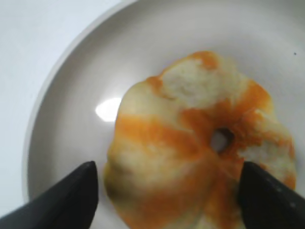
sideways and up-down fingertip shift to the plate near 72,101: left: 5.5 centimeters, then up: 2.7 centimeters
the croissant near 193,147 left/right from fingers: right: 1.3 centimeters
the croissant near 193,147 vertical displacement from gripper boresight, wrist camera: up: 1.3 centimeters
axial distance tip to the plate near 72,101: 3.7 centimeters
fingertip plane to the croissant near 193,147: 0.7 centimeters
